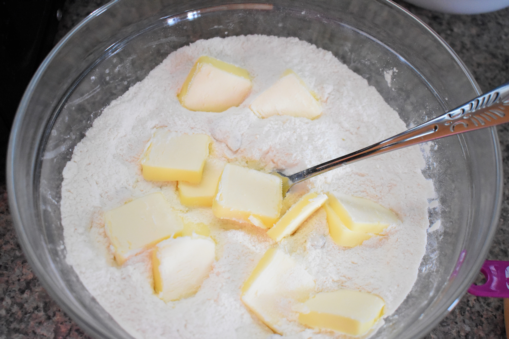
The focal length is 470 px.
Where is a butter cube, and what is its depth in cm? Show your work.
Position in the image: (276, 289)
Opposite edges: (265, 324), (287, 254)
Apparent size = √((287 − 265)² + (324 − 254)²) = 73 px
Real size ≈ 3.6 cm
Depth = focal length × real size ÷ apparent size = 470 × 3.6 ÷ 73 = 23.2 cm
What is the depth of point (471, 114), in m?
0.202
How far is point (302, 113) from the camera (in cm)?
27.2
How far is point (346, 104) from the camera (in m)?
0.274
